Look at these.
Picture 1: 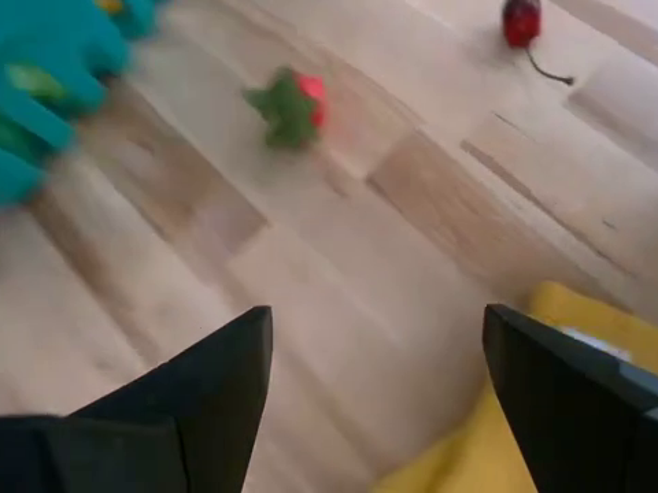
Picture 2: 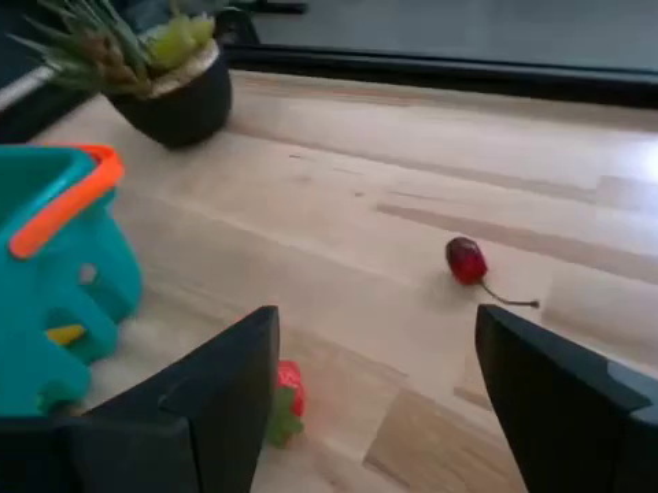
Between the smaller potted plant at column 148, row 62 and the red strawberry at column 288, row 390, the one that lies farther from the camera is the smaller potted plant.
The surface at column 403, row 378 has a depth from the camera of 20.5 cm.
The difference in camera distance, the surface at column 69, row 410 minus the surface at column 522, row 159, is -4.1 cm.
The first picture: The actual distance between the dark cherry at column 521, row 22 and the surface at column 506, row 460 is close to 19.2 cm.
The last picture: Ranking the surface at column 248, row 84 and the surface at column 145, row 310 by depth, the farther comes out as the surface at column 248, row 84.
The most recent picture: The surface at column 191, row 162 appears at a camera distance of 37.7 cm.
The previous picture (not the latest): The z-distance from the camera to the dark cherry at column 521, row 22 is 20.6 cm.
